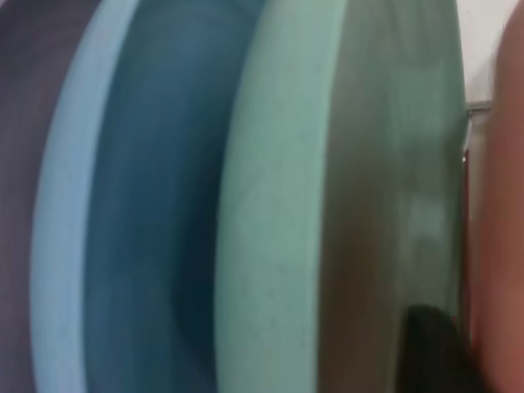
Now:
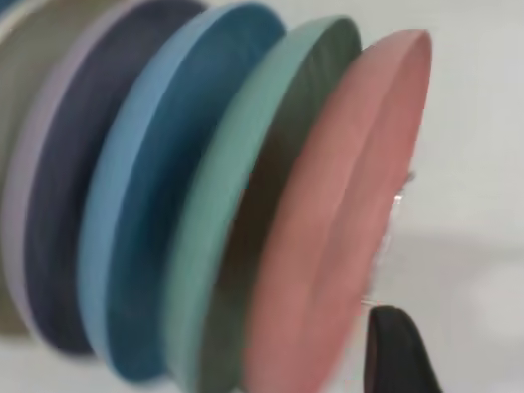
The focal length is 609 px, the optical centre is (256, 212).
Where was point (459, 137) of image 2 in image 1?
out of view
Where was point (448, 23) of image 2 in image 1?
out of view
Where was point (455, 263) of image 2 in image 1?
out of view
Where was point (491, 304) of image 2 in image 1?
out of view
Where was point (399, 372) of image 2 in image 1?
on the gripper
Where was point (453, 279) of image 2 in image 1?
out of view
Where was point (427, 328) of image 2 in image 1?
out of view
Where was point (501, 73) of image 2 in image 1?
out of view
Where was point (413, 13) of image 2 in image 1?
out of view
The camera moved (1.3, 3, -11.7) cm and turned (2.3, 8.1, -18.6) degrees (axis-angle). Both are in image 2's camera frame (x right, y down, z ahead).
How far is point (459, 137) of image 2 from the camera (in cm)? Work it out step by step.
In image 1: out of view, so can't triangulate
Depth by eye ≈ 39.2 cm
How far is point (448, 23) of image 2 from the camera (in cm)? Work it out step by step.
In image 1: out of view, so can't triangulate
Depth by eye ≈ 39.4 cm
